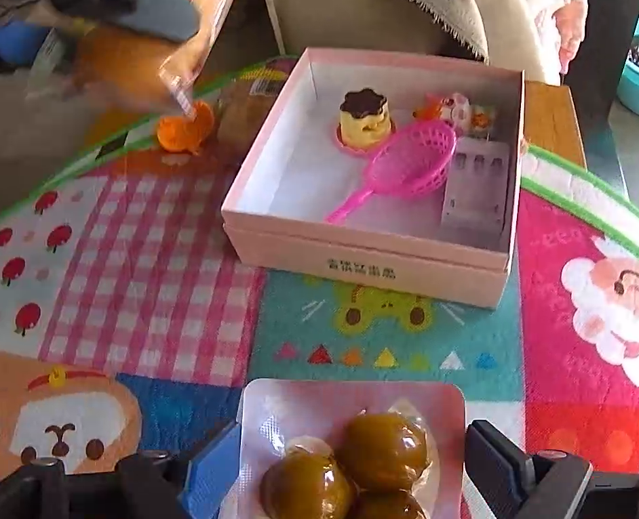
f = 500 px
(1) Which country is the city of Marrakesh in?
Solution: Marrakesh is in Morocco.
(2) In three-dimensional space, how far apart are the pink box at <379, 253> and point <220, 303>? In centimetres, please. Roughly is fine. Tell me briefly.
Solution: Straight line: 13 cm.
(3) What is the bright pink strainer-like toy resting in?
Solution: The open, shallow box.
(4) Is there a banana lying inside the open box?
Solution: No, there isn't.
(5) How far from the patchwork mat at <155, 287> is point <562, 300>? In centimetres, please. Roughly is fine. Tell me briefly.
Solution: About 32 cm.
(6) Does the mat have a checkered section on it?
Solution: Yes, a pink and white one.
